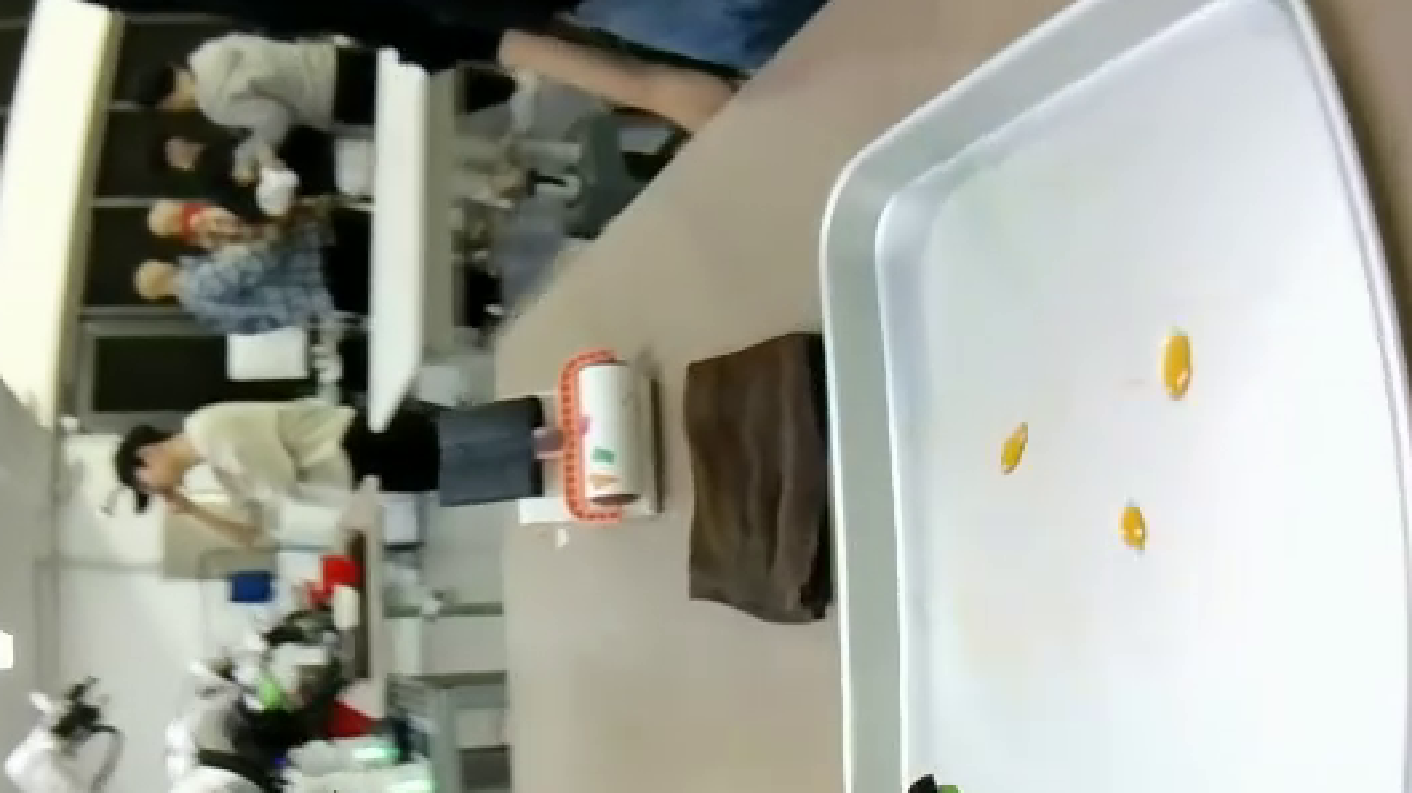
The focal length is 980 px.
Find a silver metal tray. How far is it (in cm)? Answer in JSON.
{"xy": [1178, 719], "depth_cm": 31.1}
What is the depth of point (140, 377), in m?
5.309
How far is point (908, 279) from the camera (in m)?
0.462
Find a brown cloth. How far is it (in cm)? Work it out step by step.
Position in the image: (756, 399)
Opposite edges: (753, 346), (762, 619)
Apparent span = sqrt((762 - 753)^2 + (619 - 346)^2) = 273 px
Actual span: about 16.8 cm
Depth = focal length * actual span / apparent span = 980 * 16.8 / 273 = 60.3 cm
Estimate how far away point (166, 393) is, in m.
5.360
